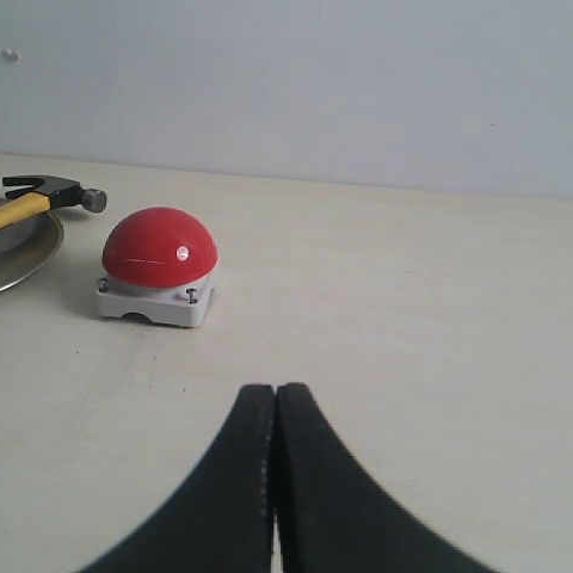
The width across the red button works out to 8.6 cm.
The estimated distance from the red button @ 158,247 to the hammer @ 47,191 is 19.9 cm.
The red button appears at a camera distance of 44.9 cm.
